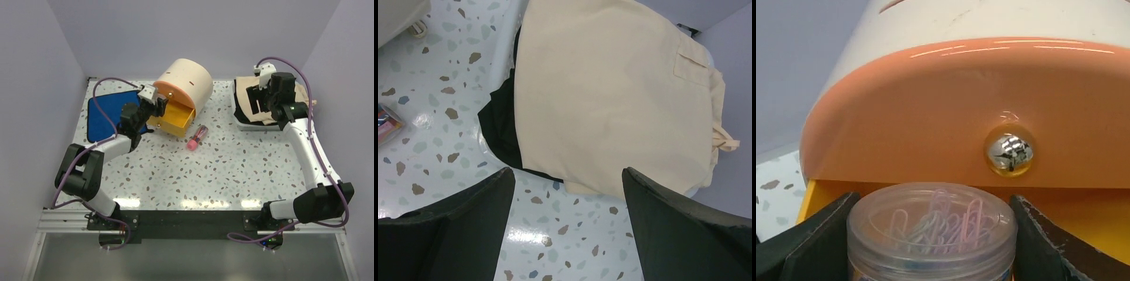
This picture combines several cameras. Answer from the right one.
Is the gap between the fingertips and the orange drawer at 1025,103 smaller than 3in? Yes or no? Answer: Yes.
